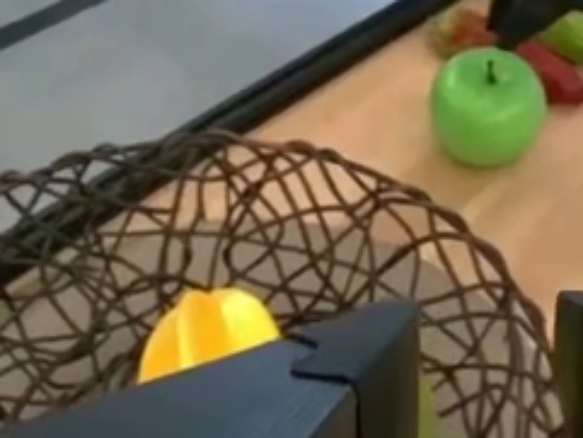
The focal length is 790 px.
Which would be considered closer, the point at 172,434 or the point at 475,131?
the point at 172,434

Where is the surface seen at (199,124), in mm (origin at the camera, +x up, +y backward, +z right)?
(67, -572, -63)

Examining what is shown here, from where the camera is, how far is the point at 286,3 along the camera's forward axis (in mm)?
2159

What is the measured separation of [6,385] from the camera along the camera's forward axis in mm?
437

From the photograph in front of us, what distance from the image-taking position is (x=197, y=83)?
1932 millimetres

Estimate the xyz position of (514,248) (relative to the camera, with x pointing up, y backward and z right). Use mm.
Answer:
(-20, -511, 150)

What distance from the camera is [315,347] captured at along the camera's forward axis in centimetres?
7.4

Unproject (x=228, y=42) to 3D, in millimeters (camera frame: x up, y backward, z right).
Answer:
(453, -2040, -154)

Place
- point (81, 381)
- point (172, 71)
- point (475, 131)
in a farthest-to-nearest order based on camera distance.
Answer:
point (172, 71) > point (475, 131) > point (81, 381)

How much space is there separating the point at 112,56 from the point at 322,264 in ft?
5.386

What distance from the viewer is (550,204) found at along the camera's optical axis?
53.6 centimetres

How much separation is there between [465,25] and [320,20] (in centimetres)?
154.7

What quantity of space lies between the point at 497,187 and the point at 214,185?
0.197 meters

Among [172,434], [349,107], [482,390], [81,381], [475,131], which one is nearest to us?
[172,434]

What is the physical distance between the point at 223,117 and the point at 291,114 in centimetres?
5.0

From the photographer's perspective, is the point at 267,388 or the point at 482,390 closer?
the point at 267,388

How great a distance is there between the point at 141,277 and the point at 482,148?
0.242 meters

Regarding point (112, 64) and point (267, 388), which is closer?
point (267, 388)

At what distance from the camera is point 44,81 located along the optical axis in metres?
1.920

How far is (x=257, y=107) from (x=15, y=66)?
1.528 metres

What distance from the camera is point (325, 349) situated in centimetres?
7.2

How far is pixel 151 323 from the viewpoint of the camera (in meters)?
0.466

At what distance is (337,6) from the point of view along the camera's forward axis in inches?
84.98
